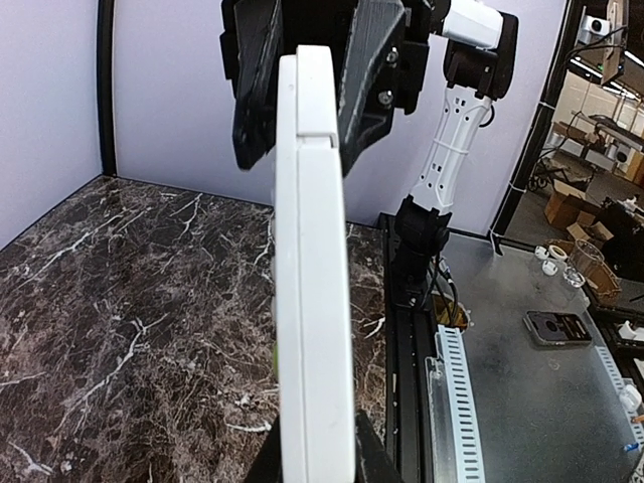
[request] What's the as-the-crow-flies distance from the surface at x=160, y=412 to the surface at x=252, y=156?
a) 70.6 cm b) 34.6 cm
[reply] b) 34.6 cm
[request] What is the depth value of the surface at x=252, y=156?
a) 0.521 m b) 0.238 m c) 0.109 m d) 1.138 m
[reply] c) 0.109 m
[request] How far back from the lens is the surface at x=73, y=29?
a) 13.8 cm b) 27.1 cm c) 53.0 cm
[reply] c) 53.0 cm
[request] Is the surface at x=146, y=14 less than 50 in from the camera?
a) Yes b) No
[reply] a) Yes
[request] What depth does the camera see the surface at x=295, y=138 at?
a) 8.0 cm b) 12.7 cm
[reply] a) 8.0 cm
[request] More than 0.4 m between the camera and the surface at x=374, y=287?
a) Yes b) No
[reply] a) Yes
